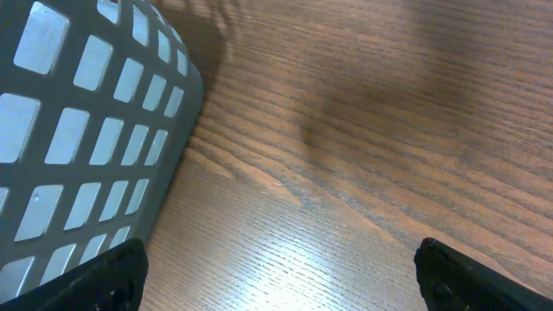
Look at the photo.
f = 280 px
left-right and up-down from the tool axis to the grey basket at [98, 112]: left by 80 mm, up by 34 mm
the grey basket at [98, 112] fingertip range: 101 mm
